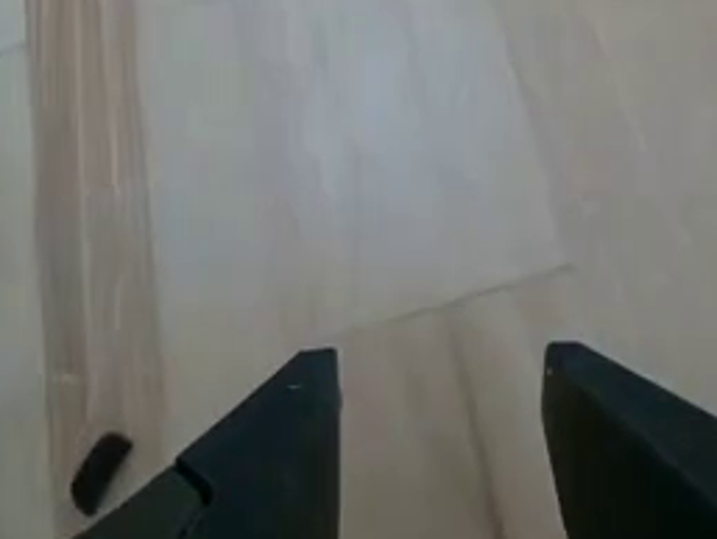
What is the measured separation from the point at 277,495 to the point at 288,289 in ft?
0.262

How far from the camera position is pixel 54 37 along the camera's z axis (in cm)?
18.1

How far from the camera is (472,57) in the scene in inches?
5.86

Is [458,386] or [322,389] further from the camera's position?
[458,386]

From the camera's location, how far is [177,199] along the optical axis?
0.160 meters

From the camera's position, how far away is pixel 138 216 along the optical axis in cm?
16.2

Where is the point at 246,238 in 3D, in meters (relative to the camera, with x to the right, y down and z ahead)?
(-0.019, -0.005, 0.154)

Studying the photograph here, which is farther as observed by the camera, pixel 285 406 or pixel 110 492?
pixel 110 492

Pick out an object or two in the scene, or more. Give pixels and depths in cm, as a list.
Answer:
- clip (99,459): 15.0 cm

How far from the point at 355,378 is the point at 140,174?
57mm

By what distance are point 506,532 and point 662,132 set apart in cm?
6.3

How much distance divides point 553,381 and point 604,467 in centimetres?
1.7

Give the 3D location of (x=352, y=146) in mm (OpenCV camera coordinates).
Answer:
(-1, -21, 151)

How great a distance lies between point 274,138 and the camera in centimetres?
15.7

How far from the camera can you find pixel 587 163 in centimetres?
13.7

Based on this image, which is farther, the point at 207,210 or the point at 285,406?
the point at 207,210

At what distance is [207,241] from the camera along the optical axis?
156 millimetres

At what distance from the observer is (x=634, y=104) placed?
137 millimetres
